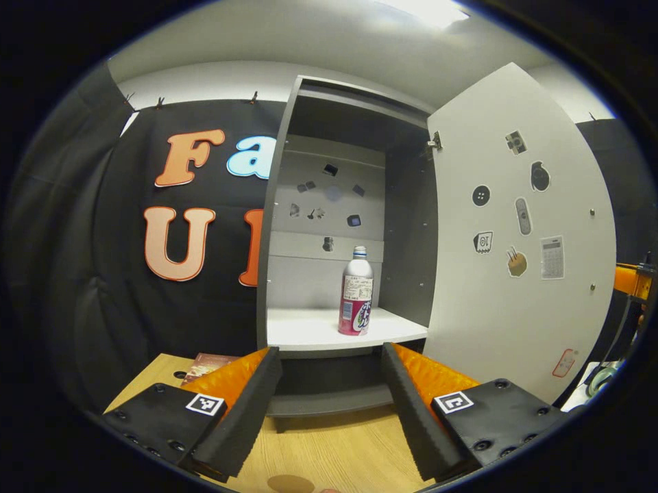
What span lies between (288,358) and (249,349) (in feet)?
0.755

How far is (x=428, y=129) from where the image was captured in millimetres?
459

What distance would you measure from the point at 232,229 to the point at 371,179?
1.756 feet

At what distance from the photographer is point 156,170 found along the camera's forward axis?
663mm

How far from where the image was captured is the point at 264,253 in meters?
0.325

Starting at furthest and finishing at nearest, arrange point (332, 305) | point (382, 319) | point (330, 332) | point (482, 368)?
point (332, 305)
point (382, 319)
point (330, 332)
point (482, 368)

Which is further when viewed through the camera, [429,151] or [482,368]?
[429,151]

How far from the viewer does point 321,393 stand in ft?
1.370

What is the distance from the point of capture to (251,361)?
0.119 m

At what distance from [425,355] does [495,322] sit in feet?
0.636

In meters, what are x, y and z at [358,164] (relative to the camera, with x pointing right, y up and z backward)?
(0.103, 0.321, -0.705)

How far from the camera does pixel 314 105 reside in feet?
1.424

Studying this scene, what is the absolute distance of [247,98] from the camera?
815 mm

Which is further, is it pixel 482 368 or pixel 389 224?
pixel 389 224

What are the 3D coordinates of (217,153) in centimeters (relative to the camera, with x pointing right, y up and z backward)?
(-45.9, 44.2, -74.7)

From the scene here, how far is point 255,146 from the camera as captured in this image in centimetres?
79.8

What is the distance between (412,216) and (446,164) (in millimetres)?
183

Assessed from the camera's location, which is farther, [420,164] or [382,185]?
[382,185]

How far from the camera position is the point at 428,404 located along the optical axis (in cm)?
6.6

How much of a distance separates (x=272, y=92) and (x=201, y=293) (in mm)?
1139

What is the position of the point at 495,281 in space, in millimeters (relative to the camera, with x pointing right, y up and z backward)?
(270, -62, -276)

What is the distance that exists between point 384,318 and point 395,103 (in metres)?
0.650

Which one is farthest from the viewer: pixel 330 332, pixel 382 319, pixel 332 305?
pixel 332 305
